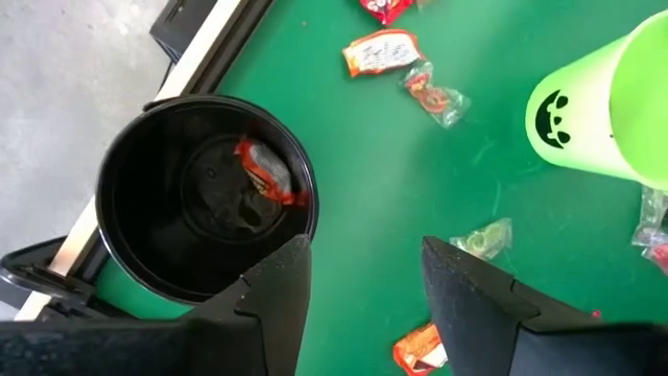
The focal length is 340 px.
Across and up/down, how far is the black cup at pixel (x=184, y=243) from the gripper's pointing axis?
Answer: The gripper should go 0.152m to the left and 0.096m down.
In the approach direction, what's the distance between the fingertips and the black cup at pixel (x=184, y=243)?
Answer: 0.178m in the pointing direction.
